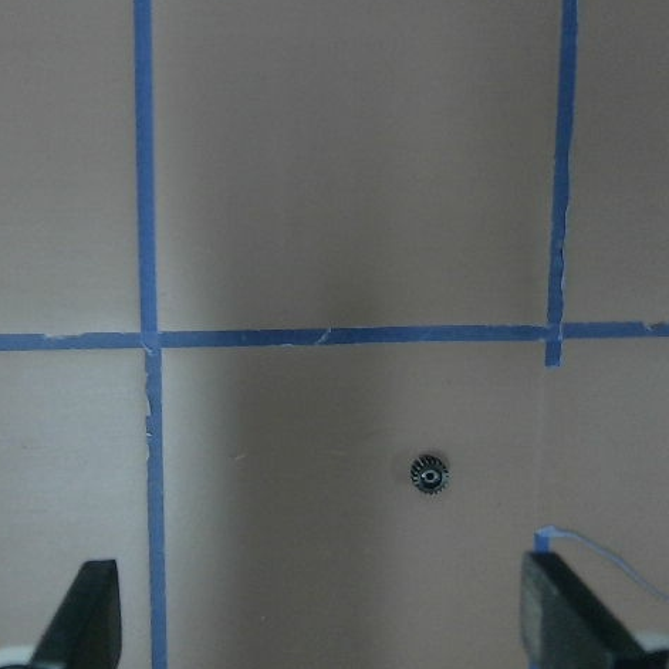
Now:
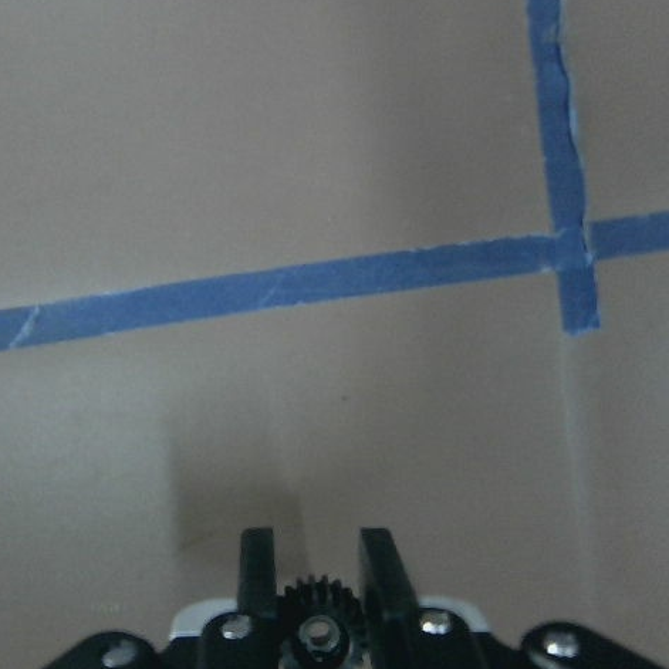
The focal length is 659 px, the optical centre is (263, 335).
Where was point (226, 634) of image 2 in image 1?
on the gripper
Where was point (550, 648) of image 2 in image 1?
on the gripper
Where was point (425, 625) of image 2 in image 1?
on the gripper
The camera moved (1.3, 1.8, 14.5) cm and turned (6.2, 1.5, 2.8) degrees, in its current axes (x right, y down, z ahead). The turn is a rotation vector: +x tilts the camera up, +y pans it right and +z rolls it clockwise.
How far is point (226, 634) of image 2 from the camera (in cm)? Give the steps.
Match in image 1: it moves with the camera, so can't triangulate
Estimated depth ≈ 11.1 cm
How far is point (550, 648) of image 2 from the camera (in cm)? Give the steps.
Match in image 1: it moves with the camera, so can't triangulate
Estimated depth ≈ 10.4 cm
